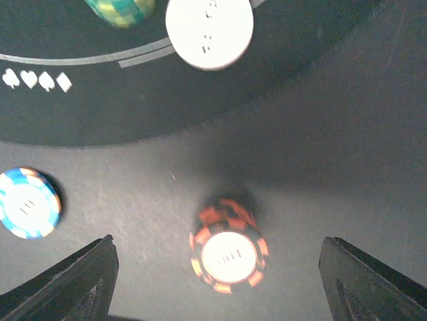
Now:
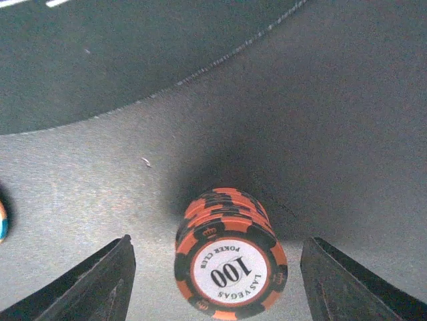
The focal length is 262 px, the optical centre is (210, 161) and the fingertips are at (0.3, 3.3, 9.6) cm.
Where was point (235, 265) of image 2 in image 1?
[234, 254]
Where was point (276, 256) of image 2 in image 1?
[261, 248]
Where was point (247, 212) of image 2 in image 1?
[243, 216]
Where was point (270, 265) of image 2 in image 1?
[257, 254]
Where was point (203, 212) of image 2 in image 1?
[213, 214]
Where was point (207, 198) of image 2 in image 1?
[216, 205]
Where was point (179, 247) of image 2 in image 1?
[196, 238]
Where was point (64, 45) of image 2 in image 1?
[126, 91]
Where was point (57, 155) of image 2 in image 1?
[106, 166]
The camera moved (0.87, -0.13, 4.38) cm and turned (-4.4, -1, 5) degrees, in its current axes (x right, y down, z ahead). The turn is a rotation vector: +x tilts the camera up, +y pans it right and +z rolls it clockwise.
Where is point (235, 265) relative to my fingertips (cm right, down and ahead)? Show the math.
In image 1: (234, 254)
Lens distortion: small
With the camera's turn undone = (234, 254) rotated by (4.4, 1, -5) degrees = (245, 230)
Parallax in y = 230 - 265 = -35 px
Pixels from centre = 230 - 161 = 69 px
Depth = (focal length × move down - pixels from centre × move ahead) / parallax = (262 × (-0.13) - 69 × 4.38) / (-35) = (-34.06 - 302.22) / (-35) = -336.28 / (-35) = 9.6 cm
Right of the camera = (x - centre x) × depth / focal length = (235 - 210) × 9.6 / 262 = 0.9 cm
Down from the camera = (y - centre y) × depth / focal length = (265 - 161) × 9.6 / 262 = 3.8 cm
From the fingertips = (right, down, depth) - fingertips = (0.9, 3.8, 9.6) - (0.3, 3.3, 9.6) = (0.6, 0.5, 0.0) cm
Between the fingers? yes
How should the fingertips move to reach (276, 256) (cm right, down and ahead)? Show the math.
In image 1: (261, 248)
Lens distortion: small
With the camera's turn undone = (261, 248) rotated by (4.4, 1, -5) degrees = (271, 222)
Parallax in y = 222 - 256 = -34 px
Pixels from centre = 222 - 161 = 61 px
Depth = (focal length × move down - pixels from centre × move ahead) / parallax = (262 × (-0.13) - 61 × 4.38) / (-34) = (-34.06 - 267.18) / (-34) = -301.24 / (-34) = 8.9 cm
Right of the camera = (x - centre x) × depth / focal length = (276 - 210) × 8.9 / 262 = 2.2 cm
Down from the camera = (y - centre y) × depth / focal length = (256 - 161) × 8.9 / 262 = 3.2 cm
From the fingertips = (right, down, depth) - fingertips = (2.2, 3.2, 8.9) - (0.3, 3.3, 9.6) = (1.9, -0.1, -0.7) cm
Between the fingers? yes
